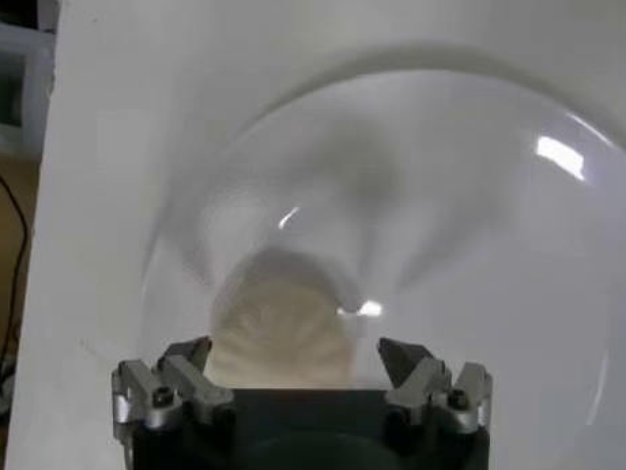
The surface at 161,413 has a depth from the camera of 0.140 metres.
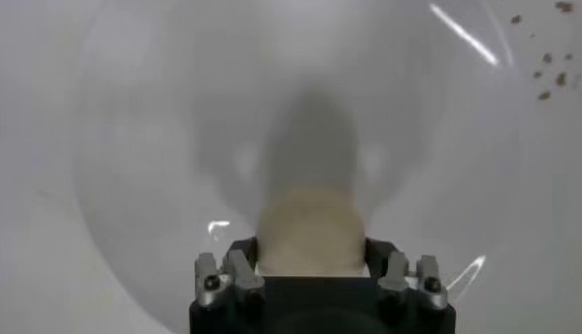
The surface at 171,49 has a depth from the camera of 0.237 metres.
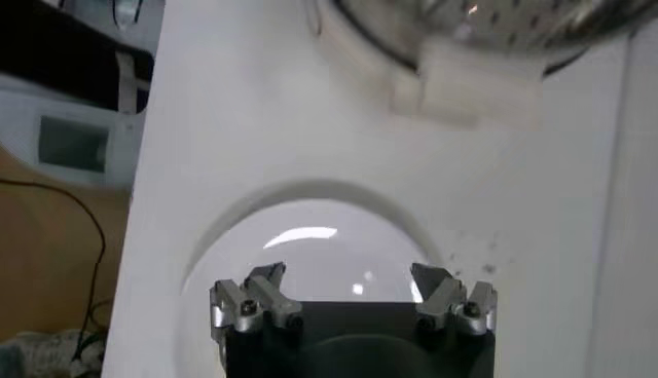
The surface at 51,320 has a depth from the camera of 1.021 metres.
